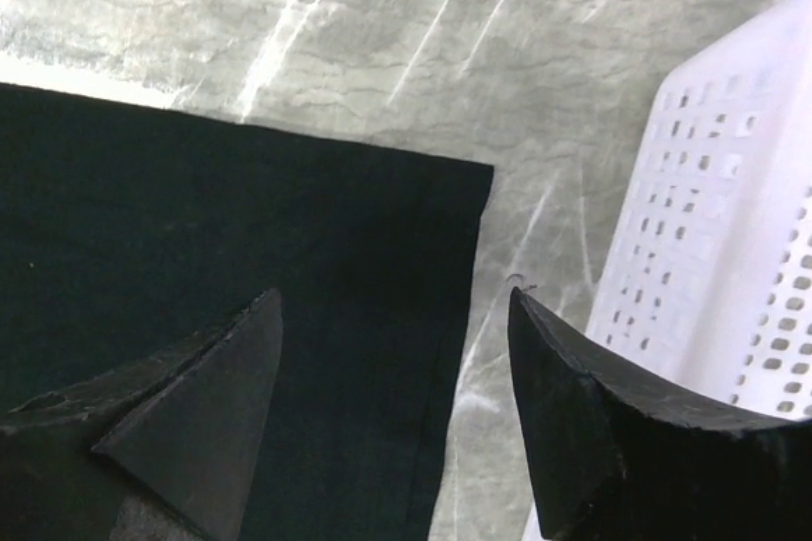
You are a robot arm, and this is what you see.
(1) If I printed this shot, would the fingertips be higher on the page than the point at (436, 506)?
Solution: yes
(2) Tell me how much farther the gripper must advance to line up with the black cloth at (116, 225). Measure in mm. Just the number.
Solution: 37
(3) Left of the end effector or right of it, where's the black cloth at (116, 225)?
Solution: left
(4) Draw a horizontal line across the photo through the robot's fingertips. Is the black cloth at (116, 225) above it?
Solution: yes
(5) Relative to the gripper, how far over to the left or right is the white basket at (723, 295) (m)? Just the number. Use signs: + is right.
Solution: +0.068
